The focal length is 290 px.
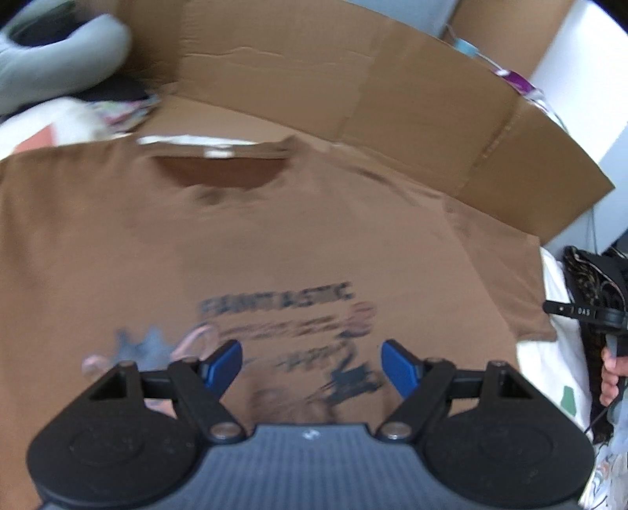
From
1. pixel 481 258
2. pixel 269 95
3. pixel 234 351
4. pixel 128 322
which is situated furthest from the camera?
pixel 269 95

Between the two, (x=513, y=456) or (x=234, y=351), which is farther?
(x=234, y=351)

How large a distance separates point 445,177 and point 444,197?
7.9 cm

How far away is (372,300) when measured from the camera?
21.7 cm

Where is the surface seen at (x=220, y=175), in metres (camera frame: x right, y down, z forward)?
(-0.085, -0.091, 0.246)

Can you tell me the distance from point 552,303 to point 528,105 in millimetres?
274

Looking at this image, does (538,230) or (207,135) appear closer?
(207,135)

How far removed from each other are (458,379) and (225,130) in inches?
15.24

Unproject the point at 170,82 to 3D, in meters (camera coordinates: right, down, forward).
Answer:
(-0.233, -0.316, 0.357)

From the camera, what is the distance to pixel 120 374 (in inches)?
3.19

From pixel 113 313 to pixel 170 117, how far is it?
319 millimetres

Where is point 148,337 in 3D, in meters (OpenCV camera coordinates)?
(-0.101, 0.038, 0.155)

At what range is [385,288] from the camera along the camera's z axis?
227mm

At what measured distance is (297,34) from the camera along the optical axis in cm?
28.0

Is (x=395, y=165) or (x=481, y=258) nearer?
(x=481, y=258)

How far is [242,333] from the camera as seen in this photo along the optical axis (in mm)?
176

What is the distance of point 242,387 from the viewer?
15.7 cm

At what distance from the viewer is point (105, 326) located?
5.82 inches

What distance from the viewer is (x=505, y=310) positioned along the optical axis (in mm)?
262

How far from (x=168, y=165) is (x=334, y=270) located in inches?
7.09

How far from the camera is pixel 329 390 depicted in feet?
0.559

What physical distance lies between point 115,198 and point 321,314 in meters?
0.194

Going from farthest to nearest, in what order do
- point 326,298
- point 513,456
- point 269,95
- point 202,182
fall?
point 269,95 → point 202,182 → point 326,298 → point 513,456
